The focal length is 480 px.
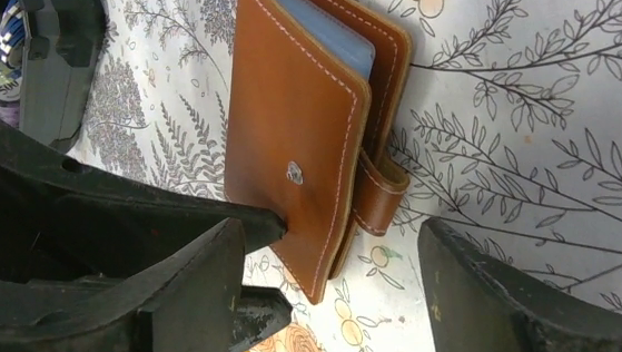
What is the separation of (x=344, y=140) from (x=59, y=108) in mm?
348

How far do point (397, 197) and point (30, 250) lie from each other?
0.438 feet

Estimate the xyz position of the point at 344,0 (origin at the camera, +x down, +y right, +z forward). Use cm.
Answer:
(-5.4, 1.0, 14.6)

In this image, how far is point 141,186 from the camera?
0.592 feet

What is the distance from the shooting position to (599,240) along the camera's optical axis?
0.111m

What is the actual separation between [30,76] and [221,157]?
18.9 cm

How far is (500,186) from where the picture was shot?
5.06 inches

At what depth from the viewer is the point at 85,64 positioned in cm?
35.7

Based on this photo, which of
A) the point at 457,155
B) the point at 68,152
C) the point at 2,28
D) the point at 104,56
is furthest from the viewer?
the point at 68,152

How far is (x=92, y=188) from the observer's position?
0.173 metres

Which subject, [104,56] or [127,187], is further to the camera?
[104,56]

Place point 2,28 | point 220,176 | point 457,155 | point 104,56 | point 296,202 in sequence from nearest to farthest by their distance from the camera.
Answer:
point 457,155 < point 296,202 < point 220,176 < point 2,28 < point 104,56

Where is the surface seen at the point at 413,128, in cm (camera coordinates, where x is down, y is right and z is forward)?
(-1.5, 3.2, 14.8)

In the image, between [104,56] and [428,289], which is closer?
[428,289]

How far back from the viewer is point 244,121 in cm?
18.6

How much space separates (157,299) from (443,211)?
0.091 meters

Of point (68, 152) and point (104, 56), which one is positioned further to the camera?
point (68, 152)

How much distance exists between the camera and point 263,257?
239 millimetres

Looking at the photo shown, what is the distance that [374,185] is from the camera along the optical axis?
14.7cm

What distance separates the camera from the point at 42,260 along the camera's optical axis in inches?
7.15

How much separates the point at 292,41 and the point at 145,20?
18.9cm

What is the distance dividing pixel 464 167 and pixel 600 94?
42 mm

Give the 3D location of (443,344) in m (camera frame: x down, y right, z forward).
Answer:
(0.041, 0.032, 0.116)
